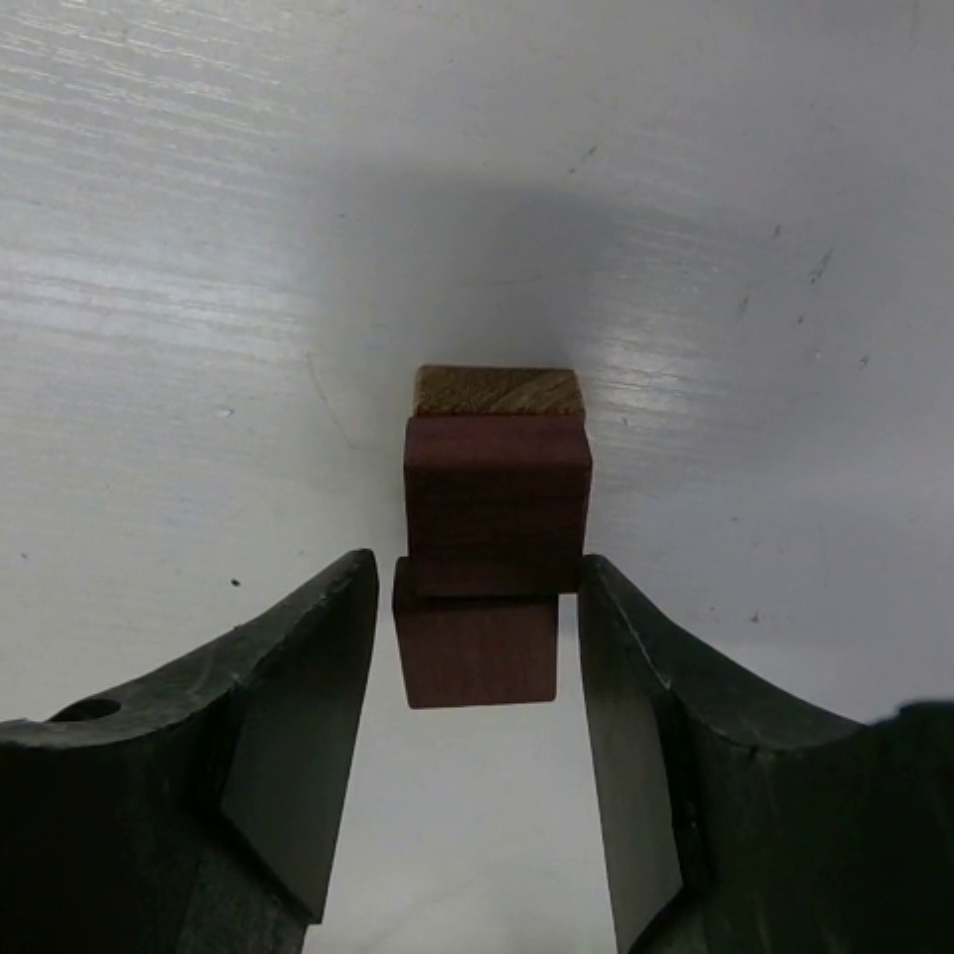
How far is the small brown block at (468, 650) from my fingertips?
0.015 metres
